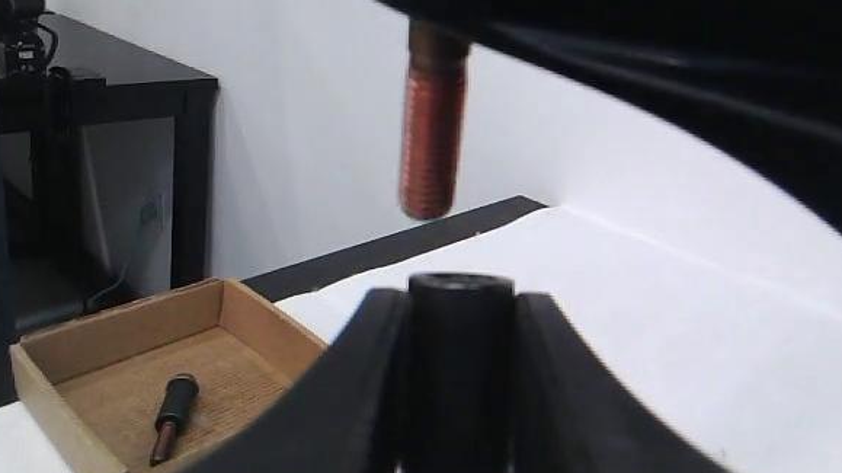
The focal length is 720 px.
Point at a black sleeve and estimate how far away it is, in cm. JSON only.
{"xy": [457, 395], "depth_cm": 10.4}
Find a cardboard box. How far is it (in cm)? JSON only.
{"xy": [125, 329], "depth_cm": 51.2}
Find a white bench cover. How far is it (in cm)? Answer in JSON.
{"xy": [735, 315], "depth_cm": 68.0}
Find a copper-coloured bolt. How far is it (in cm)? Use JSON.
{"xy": [432, 147], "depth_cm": 10.5}
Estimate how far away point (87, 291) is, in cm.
194.1
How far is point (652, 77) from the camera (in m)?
0.083
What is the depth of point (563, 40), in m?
0.085
